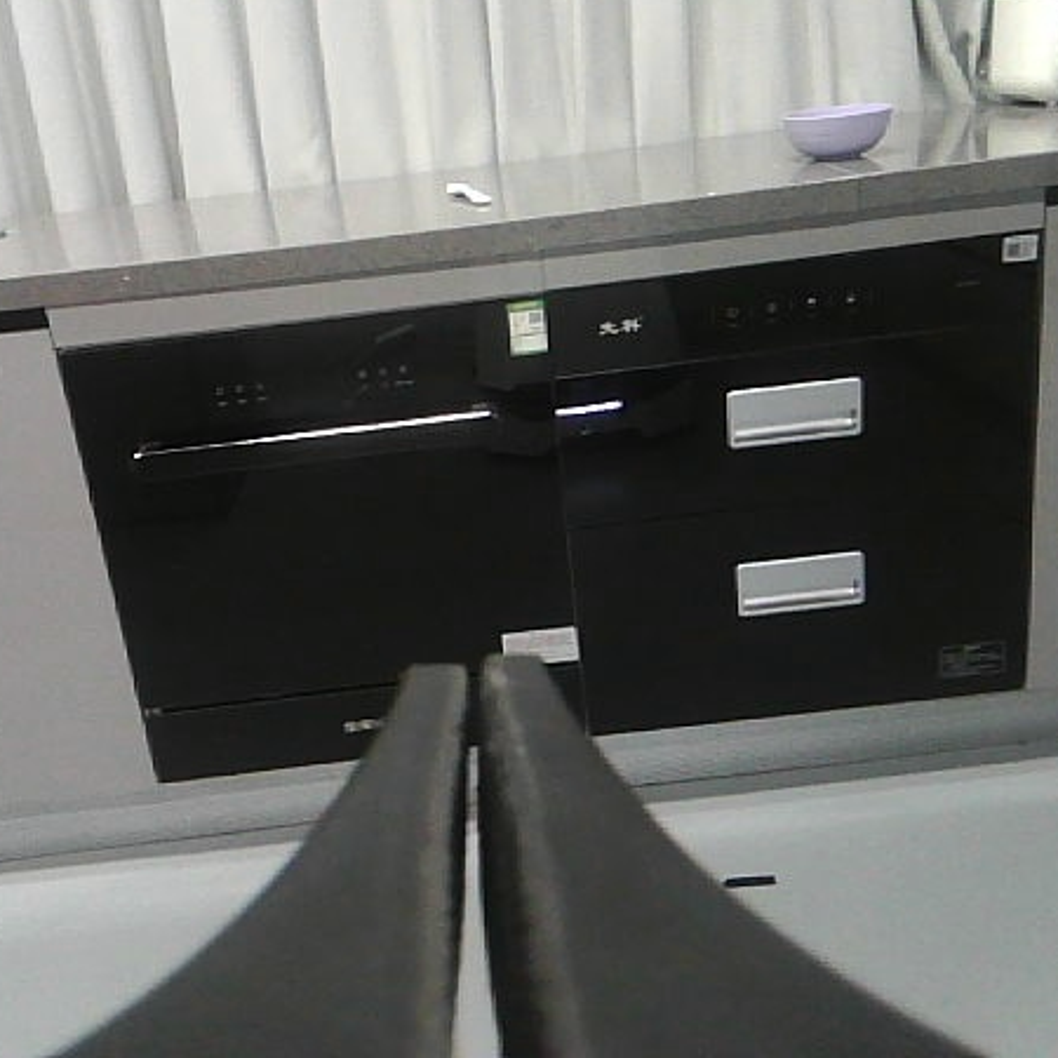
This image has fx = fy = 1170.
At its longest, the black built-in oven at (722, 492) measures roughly 1.16m.
